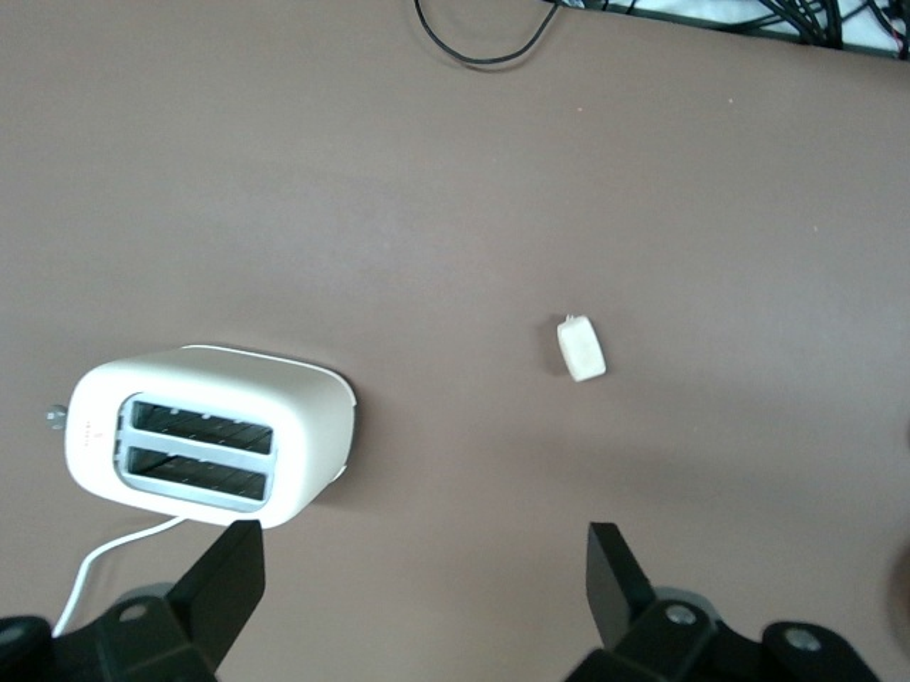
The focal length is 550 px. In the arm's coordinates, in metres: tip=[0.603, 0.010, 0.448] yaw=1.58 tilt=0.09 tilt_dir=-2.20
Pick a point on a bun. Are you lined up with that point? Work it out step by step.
Bun: at (580, 350)
Spot straight below the gripper: (481, 389)
Gap right in the image: about 0.103 m
Gap up in the image: about 0.044 m
Image right, in the arm's axes = (cos(yaw), sin(yaw)) = (cos(1.58), sin(1.58)) = (-0.009, 1.000)
Image up, in the arm's axes = (-sin(yaw), cos(yaw)) = (-1.000, -0.009)
Move = gap right * image right + gap up * image up = 0.103 * (-0.009, 1.000) + 0.044 * (-1.000, -0.009) = (-0.045, 0.103) m
Target = tip + move = (0.603, 0.010) + (-0.045, 0.103) = (0.558, 0.113) m
Distance to move = sqrt((-0.045)^2 + 0.103^2) = 0.112 m
Lined up (within 0.02 m)? 0.112 >= 0.02, so no
